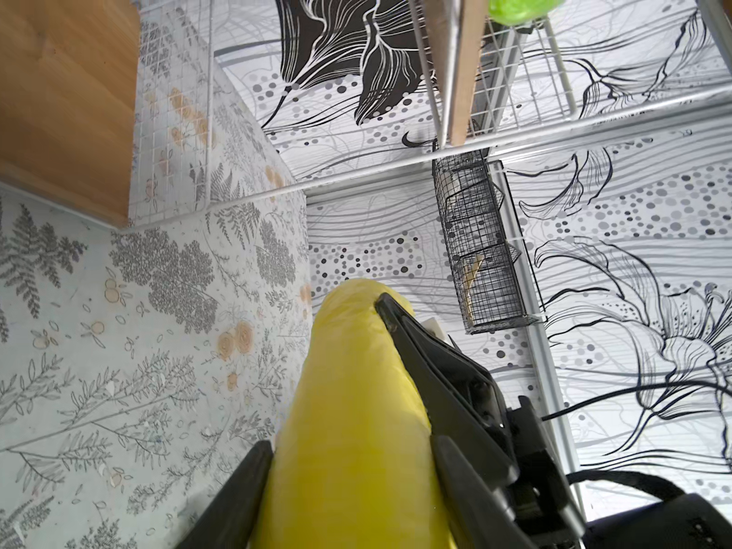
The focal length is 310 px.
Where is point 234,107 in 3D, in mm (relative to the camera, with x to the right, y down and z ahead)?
(-187, -222, 430)

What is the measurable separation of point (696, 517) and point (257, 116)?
0.634m

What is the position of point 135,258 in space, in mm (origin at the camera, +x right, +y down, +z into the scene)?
(-184, -12, 236)

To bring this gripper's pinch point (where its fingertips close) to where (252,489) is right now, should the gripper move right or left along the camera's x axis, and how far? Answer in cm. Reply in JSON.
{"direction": "left", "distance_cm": 2.1}

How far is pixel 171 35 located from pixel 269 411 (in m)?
0.435

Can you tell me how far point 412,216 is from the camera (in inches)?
29.48

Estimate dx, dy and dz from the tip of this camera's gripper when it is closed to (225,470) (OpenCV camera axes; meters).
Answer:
(-0.141, 0.139, 0.216)

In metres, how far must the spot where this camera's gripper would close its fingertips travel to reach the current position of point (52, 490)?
0.193

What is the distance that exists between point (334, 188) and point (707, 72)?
0.728 m

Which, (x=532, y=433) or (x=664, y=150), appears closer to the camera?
(x=532, y=433)

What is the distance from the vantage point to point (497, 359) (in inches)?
25.31

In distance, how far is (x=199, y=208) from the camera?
323 millimetres

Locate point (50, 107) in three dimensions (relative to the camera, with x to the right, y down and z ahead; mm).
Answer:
(-190, -94, 175)

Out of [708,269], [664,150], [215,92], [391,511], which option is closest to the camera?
[391,511]

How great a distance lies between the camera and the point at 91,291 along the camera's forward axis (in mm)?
197

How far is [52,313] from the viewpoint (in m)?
0.172

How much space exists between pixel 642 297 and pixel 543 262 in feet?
0.593

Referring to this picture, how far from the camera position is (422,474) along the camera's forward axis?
73 mm

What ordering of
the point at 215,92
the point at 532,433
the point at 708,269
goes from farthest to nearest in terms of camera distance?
1. the point at 708,269
2. the point at 215,92
3. the point at 532,433

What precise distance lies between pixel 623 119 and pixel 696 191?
0.635ft

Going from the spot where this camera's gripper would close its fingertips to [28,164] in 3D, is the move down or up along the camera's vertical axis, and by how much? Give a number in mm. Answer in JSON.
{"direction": "up", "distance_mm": 108}

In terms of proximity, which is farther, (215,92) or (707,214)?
(707,214)

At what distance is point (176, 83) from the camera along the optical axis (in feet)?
1.025

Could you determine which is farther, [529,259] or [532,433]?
[529,259]

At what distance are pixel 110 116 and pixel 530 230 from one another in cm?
72.4

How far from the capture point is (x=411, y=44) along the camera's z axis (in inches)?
18.59

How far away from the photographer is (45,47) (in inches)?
6.91
